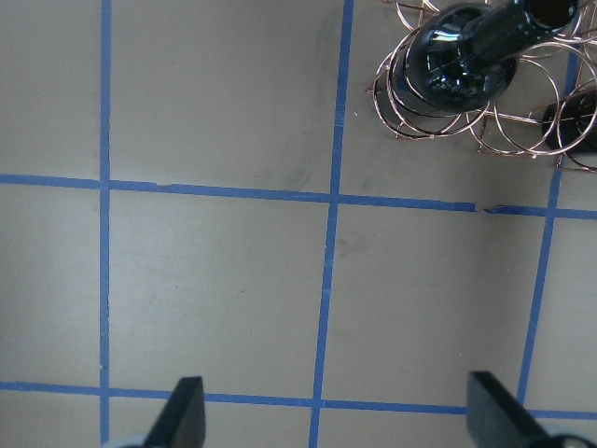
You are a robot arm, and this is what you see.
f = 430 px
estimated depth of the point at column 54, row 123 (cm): 45
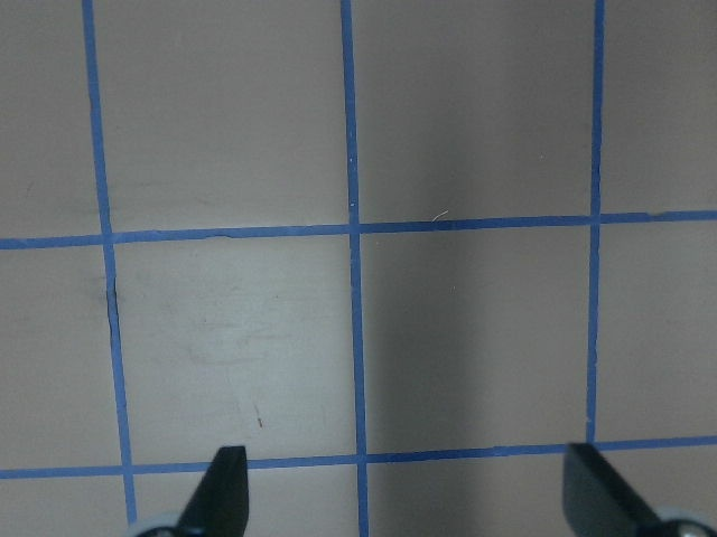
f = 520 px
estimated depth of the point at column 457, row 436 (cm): 54
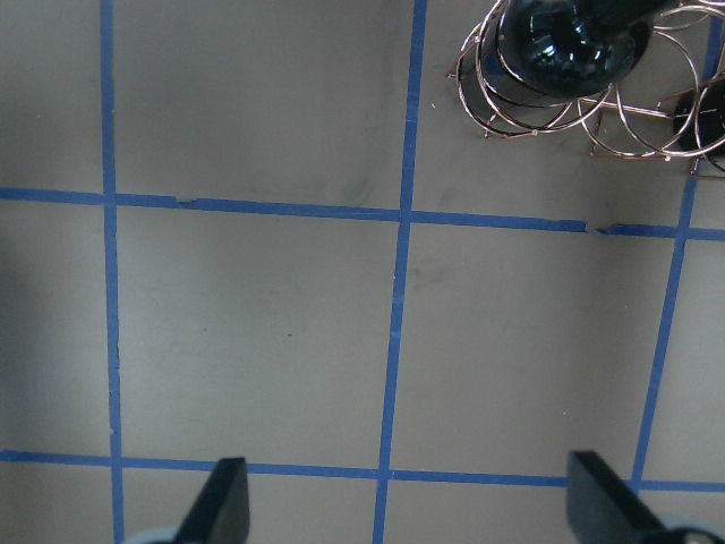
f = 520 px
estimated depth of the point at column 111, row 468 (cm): 48
